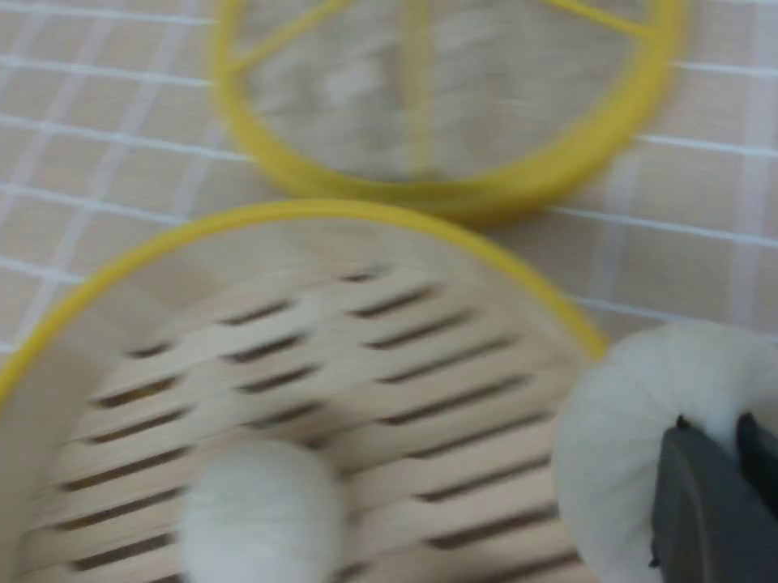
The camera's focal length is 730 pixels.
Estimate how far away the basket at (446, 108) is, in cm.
31.6
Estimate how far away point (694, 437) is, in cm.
10.4
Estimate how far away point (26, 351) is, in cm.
24.4
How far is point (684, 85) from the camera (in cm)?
31.4
